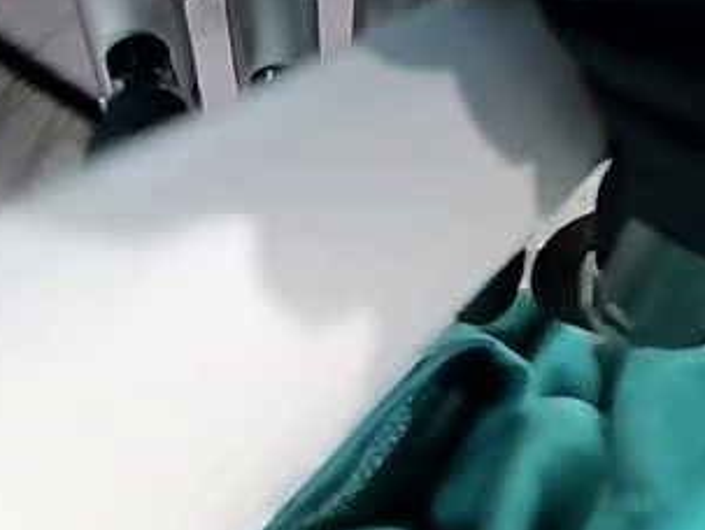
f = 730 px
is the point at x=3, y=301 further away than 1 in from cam Yes
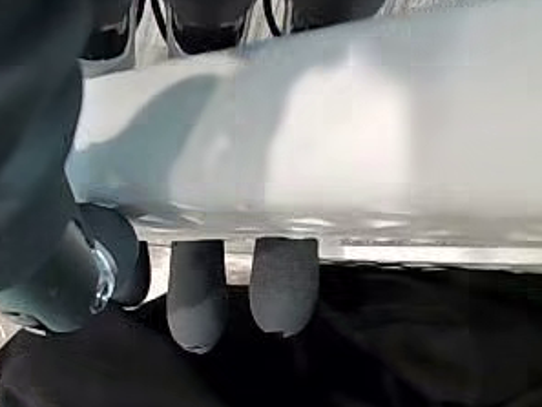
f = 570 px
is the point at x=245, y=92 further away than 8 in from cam No
